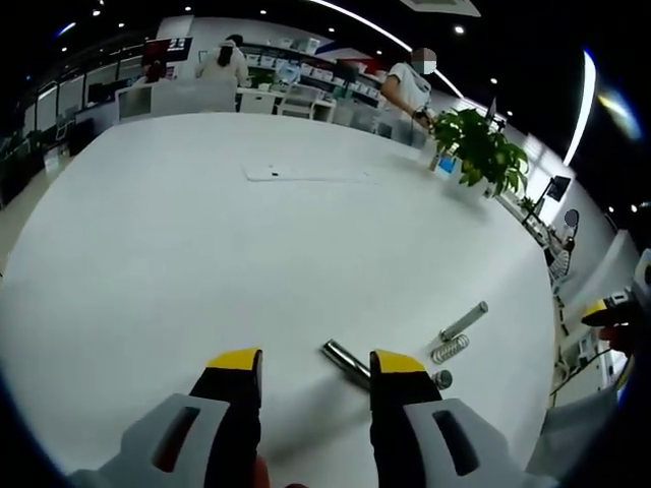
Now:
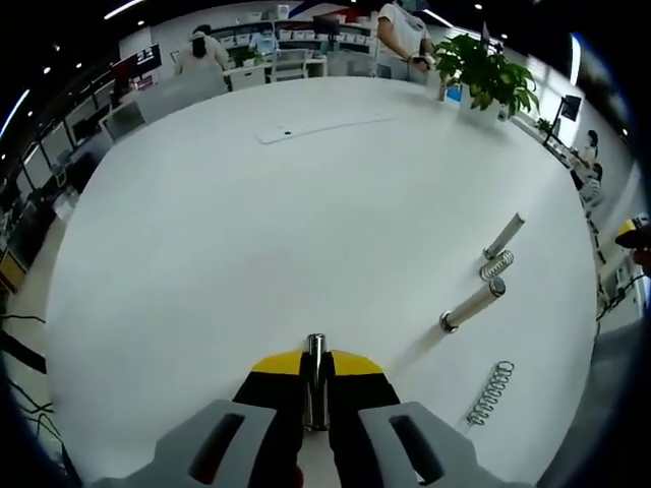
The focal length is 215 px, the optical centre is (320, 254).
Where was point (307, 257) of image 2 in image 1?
[262, 313]
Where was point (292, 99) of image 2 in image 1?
[291, 138]
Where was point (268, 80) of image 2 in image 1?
[274, 111]
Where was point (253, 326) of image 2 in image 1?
[196, 368]
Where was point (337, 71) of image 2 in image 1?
[341, 119]
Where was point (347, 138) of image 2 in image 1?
[331, 194]
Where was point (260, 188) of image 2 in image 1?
[233, 227]
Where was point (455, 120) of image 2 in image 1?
[441, 192]
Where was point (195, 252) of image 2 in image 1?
[155, 275]
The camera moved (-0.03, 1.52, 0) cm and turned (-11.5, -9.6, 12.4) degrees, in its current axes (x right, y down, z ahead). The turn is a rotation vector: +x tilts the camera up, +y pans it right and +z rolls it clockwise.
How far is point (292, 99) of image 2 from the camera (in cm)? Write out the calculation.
Same point in image 1: (291, 138)
Lens distortion: too large to triangulate
Depth by eye ~ 45.5 cm
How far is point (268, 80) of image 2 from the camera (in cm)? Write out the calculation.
Same point in image 1: (274, 111)
Lens distortion: too large to triangulate
Depth by eye ~ 199.0 cm
